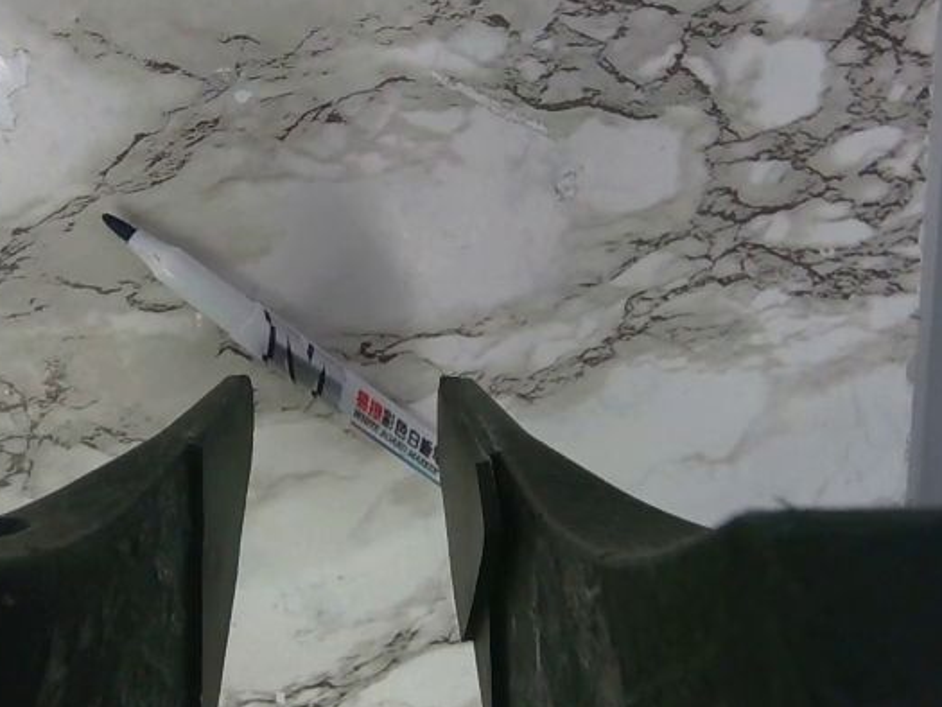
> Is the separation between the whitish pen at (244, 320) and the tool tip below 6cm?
Yes.
